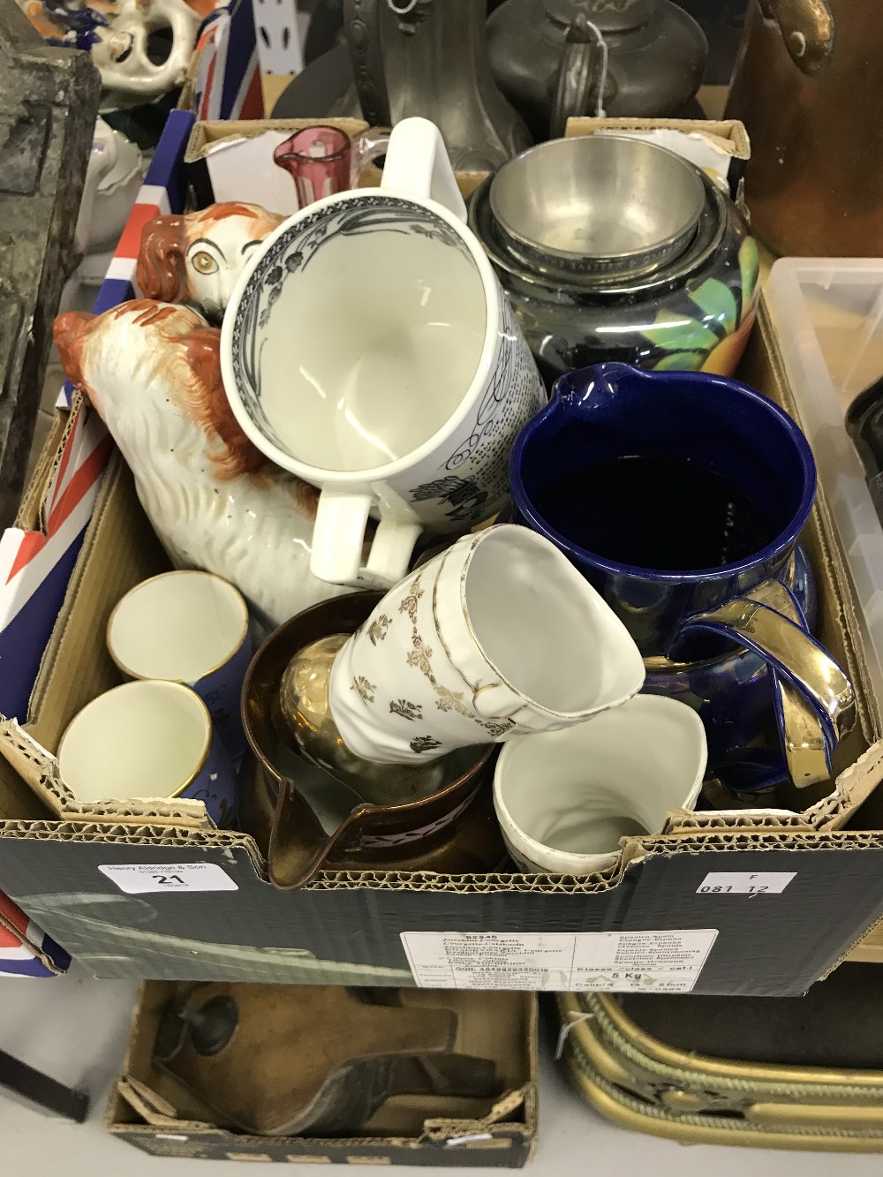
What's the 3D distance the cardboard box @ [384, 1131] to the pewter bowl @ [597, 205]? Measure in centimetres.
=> 51.4
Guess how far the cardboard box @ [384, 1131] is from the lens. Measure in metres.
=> 0.656
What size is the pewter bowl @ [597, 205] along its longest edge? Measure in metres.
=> 0.108
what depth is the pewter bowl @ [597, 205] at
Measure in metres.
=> 0.615
